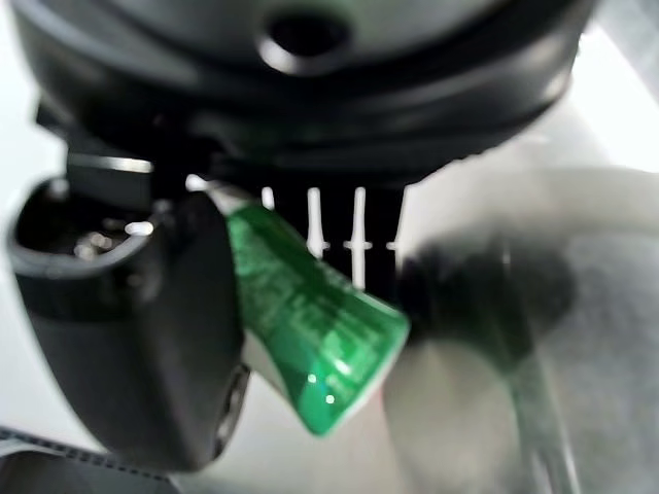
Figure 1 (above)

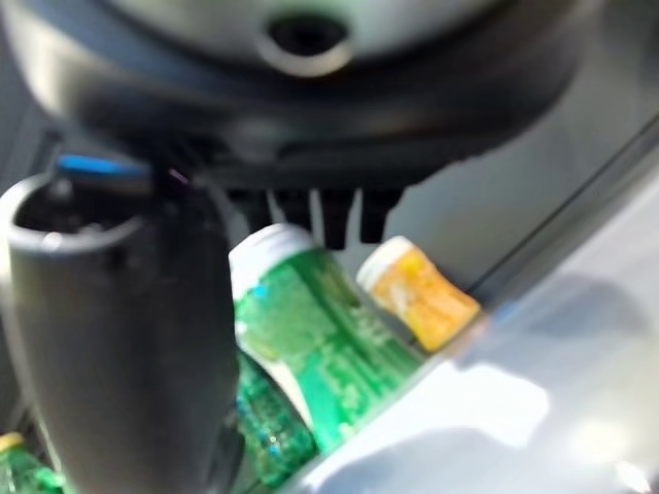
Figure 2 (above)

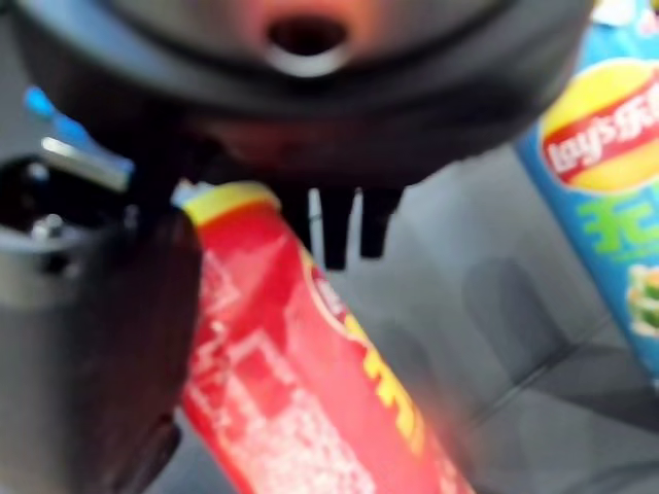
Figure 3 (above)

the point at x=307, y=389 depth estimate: 8.3 centimetres
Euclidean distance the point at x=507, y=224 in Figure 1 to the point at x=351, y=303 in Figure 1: 8.1 centimetres
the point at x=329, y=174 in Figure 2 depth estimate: 6.6 centimetres
